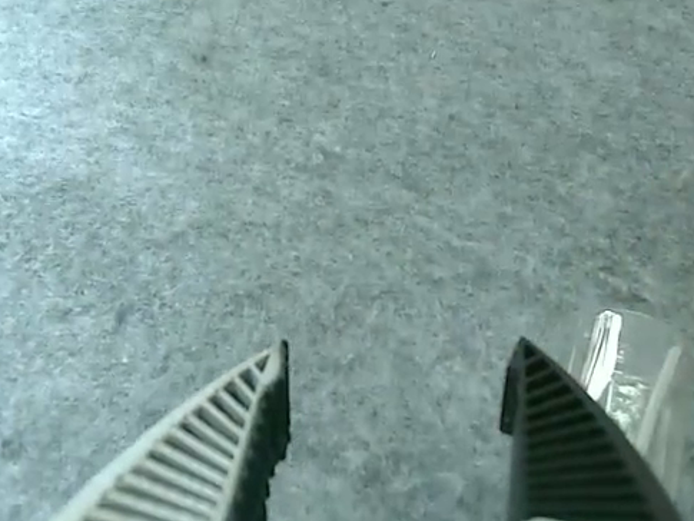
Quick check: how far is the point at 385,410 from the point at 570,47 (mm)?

roughly 194 millimeters

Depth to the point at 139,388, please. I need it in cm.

About 20.1 centimeters.

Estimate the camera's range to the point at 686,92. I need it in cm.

28.3 centimeters.

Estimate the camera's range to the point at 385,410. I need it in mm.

Roughly 201 millimeters from the viewpoint.

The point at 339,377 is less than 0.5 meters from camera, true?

Yes.

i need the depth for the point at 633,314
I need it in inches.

Approximately 8.6 inches.

